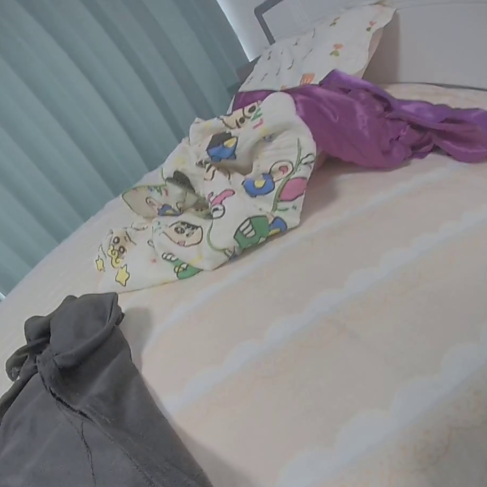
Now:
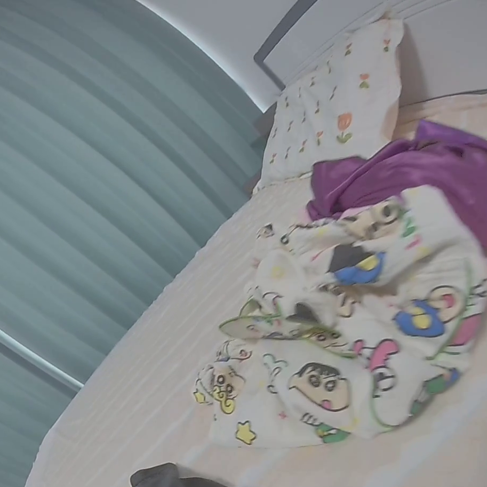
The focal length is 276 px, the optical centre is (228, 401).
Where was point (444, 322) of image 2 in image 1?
[274, 182]
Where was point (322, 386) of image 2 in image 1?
[184, 234]
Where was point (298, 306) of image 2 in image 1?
[177, 173]
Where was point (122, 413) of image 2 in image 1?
[37, 301]
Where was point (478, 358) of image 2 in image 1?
[309, 220]
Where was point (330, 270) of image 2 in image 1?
[206, 150]
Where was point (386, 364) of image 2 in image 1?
[222, 203]
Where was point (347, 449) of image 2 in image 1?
[193, 279]
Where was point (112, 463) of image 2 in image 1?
[18, 338]
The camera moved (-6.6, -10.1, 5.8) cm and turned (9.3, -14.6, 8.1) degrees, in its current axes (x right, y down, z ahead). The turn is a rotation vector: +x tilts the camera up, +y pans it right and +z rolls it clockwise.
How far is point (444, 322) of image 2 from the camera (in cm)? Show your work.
Same point in image 1: (274, 182)
Lens distortion: too large to triangulate
Depth ≈ 13.5 cm
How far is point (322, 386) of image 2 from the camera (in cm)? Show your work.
Same point in image 1: (184, 234)
Lens distortion: too large to triangulate
Depth ≈ 19.5 cm
